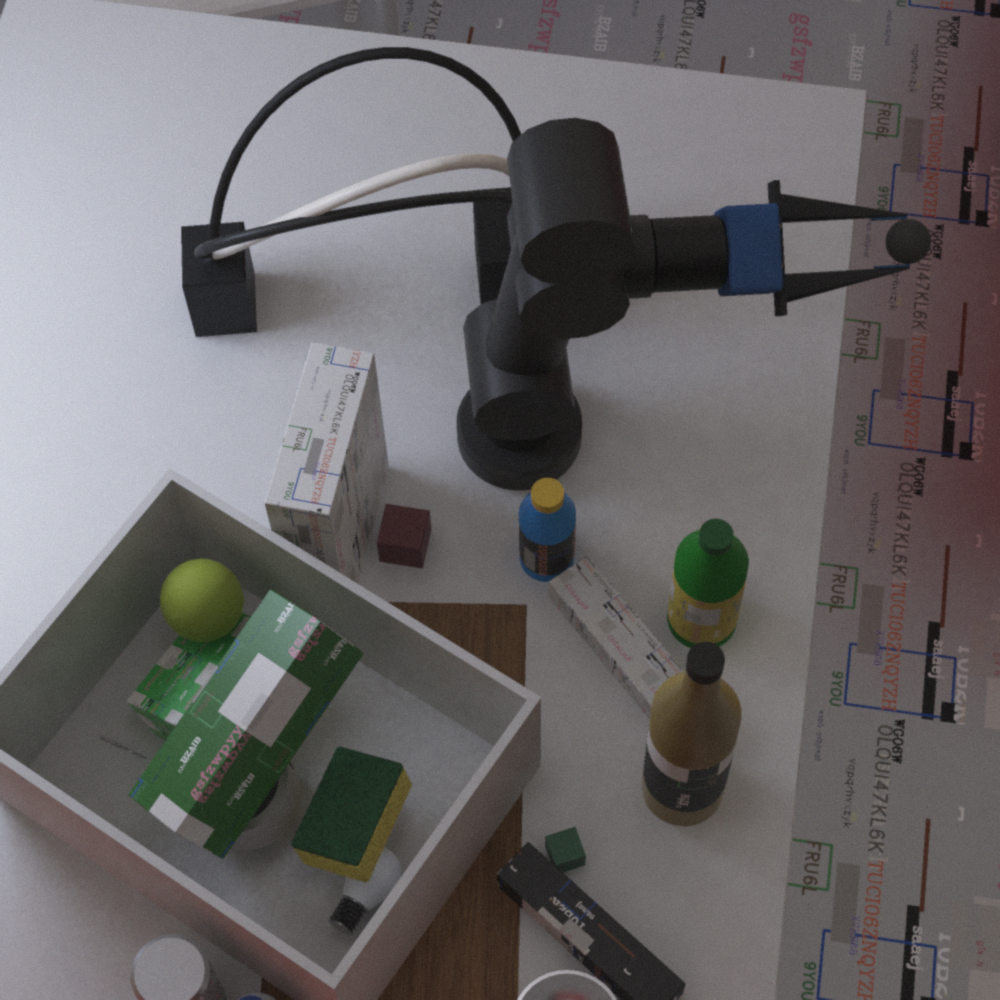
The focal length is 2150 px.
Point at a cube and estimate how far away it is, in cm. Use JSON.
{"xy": [565, 849], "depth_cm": 191.0}
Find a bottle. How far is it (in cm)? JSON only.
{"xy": [546, 531], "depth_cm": 197.1}
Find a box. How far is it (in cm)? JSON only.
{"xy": [586, 929], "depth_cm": 186.9}
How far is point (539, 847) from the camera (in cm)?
194.1
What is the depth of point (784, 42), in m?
3.279
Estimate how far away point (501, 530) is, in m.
2.086
